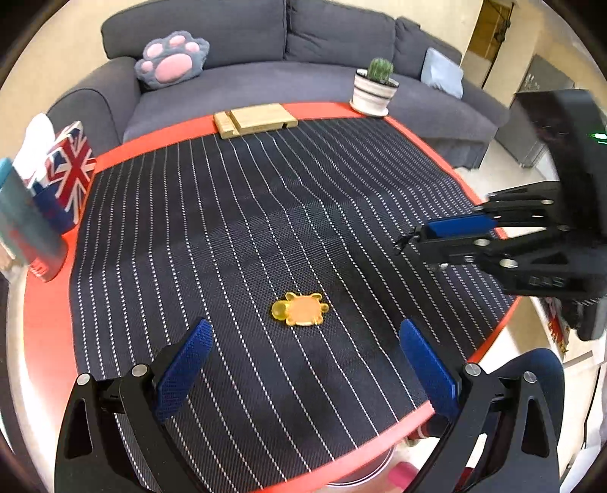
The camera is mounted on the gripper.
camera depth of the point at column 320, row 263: 9 in
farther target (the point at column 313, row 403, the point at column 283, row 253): the point at column 283, row 253
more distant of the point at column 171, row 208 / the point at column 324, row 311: the point at column 171, row 208
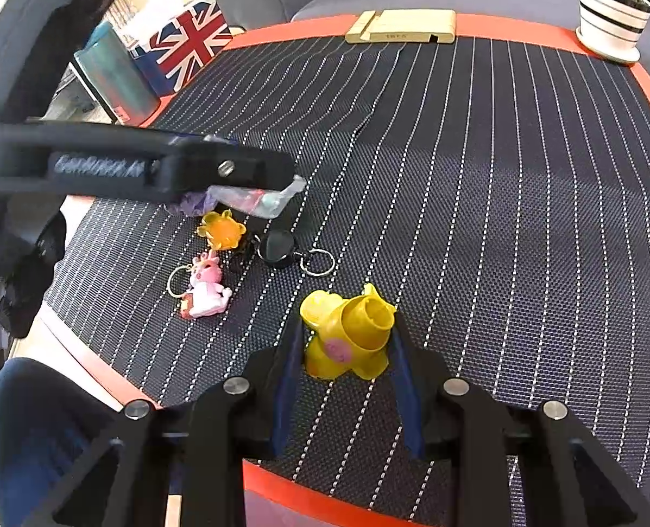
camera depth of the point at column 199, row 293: 8 in
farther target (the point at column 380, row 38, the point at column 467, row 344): the point at column 380, row 38
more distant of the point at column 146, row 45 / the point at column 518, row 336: the point at column 146, row 45
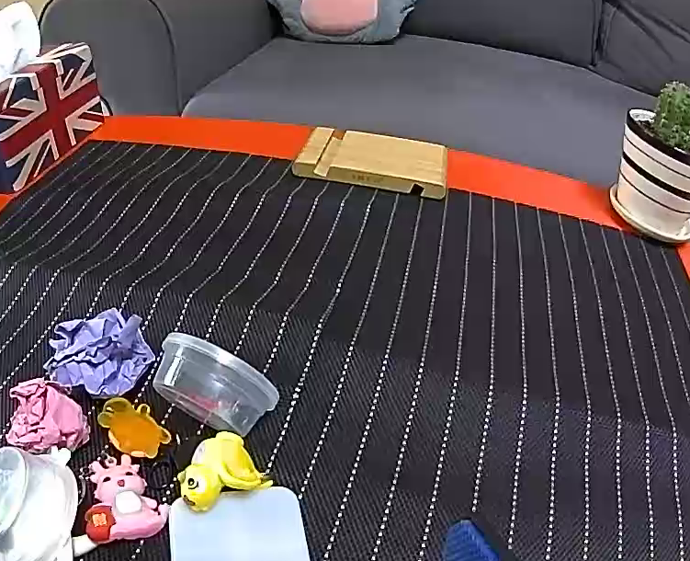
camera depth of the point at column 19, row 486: 7 in
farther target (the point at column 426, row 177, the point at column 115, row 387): the point at column 426, row 177
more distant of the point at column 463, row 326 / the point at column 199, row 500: the point at column 463, row 326
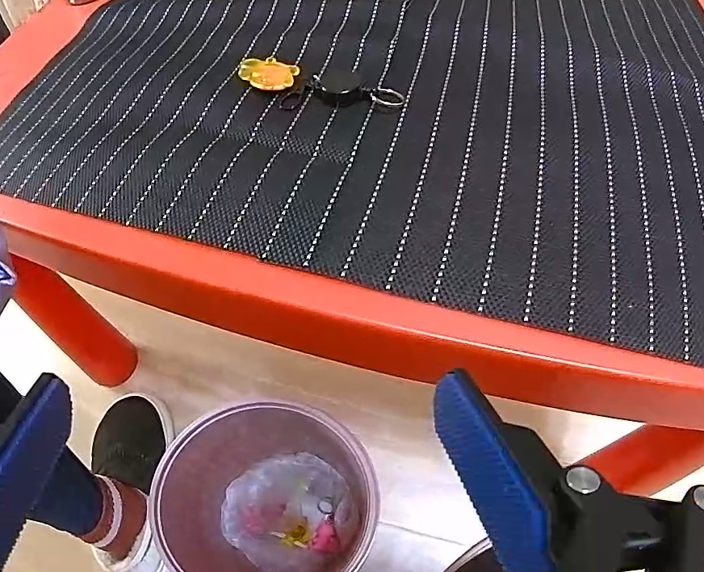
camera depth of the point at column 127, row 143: 11 in
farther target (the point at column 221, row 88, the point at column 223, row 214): the point at column 221, row 88
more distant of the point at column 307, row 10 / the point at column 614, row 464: the point at column 614, row 464
